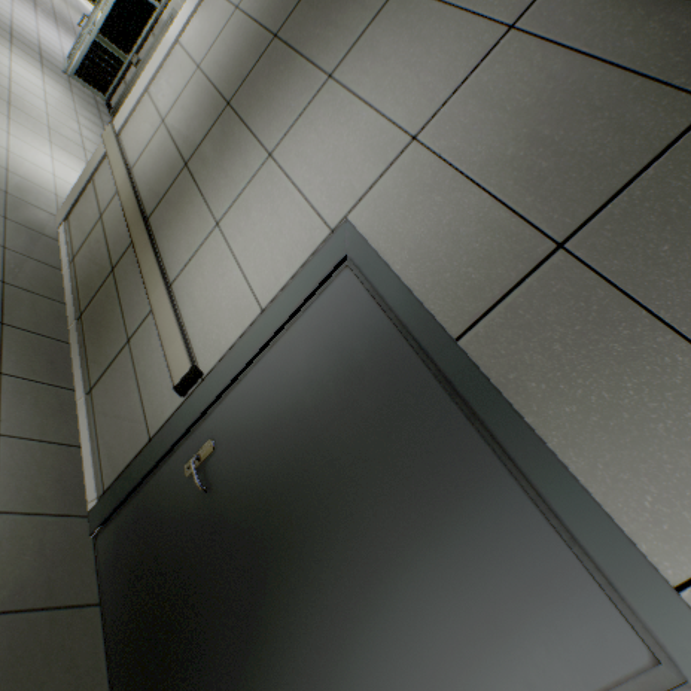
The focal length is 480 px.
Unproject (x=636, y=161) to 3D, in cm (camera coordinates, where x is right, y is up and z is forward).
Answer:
(80, 51, 142)

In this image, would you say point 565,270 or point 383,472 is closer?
point 565,270

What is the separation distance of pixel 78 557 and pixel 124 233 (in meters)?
2.32

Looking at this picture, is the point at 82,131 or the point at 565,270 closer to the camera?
the point at 565,270

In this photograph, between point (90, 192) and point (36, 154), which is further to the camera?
point (36, 154)

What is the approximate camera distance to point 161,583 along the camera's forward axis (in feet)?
6.75

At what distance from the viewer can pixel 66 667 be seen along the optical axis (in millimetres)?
1993

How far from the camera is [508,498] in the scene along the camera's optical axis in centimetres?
132

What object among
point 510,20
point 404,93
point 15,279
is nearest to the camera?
point 510,20

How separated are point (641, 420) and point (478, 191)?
2.95ft

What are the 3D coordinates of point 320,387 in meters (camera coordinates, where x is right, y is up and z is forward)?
(-0.10, -0.17, 1.84)

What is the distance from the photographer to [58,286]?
3901 millimetres

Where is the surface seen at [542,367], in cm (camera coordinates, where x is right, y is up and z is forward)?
(55, -6, 140)

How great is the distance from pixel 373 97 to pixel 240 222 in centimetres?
91

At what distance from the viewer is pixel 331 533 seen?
1.62m

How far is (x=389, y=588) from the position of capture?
4.72 ft

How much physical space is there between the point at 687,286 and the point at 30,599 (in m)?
2.78

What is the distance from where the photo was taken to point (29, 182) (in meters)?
4.80

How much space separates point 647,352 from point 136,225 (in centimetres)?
316

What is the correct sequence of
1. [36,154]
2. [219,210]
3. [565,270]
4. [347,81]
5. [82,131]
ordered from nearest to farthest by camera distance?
[565,270] → [347,81] → [219,210] → [36,154] → [82,131]

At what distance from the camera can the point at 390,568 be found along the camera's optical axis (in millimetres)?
1455

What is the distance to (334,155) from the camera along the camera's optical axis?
2.25 meters

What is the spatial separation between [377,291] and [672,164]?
91 cm
